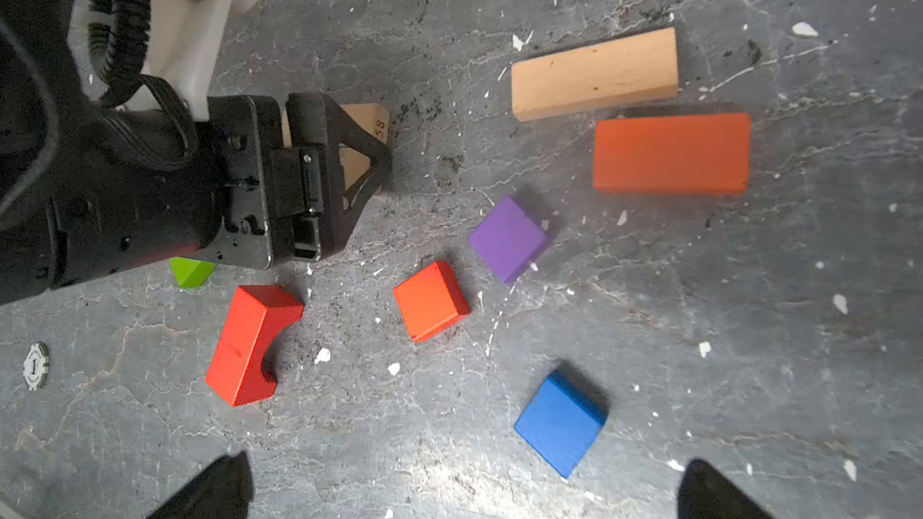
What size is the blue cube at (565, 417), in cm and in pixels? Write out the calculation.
Actual size ≈ 3.2 cm
Edges: (537, 452), (583, 395)
Size in the image = sqrt((583 - 537)^2 + (452 - 395)^2) = 73 px
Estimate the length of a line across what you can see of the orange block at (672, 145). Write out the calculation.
Actual size ≈ 3.1 cm
Edges: (672, 117), (672, 194)
Size in the image = 194 - 117 = 77 px
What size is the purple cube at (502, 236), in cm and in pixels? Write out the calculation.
Actual size ≈ 3.0 cm
Edges: (484, 218), (529, 262)
Size in the image = sqrt((529 - 484)^2 + (262 - 218)^2) = 63 px
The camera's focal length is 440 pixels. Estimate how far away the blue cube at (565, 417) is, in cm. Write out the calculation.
Distance = focal length * actual size / size in the image = 440 * 3.2 / 73 = 19.3 cm
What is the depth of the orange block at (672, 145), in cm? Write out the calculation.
Distance = focal length * actual size / size in the image = 440 * 3.1 / 77 = 17.7 cm
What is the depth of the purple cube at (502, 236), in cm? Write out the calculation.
Distance = focal length * actual size / size in the image = 440 * 3.0 / 63 = 21.0 cm
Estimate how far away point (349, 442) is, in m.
0.256
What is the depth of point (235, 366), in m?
0.261
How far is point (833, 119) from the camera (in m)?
0.176
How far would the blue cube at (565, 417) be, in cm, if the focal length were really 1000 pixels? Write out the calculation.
Distance = focal length * actual size / size in the image = 1000 * 3.2 / 73 = 43.8 cm
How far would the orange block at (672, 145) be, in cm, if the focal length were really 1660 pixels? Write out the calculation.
Distance = focal length * actual size / size in the image = 1660 * 3.1 / 77 = 66.8 cm
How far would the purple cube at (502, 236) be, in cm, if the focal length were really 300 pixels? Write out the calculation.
Distance = focal length * actual size / size in the image = 300 * 3.0 / 63 = 14.3 cm
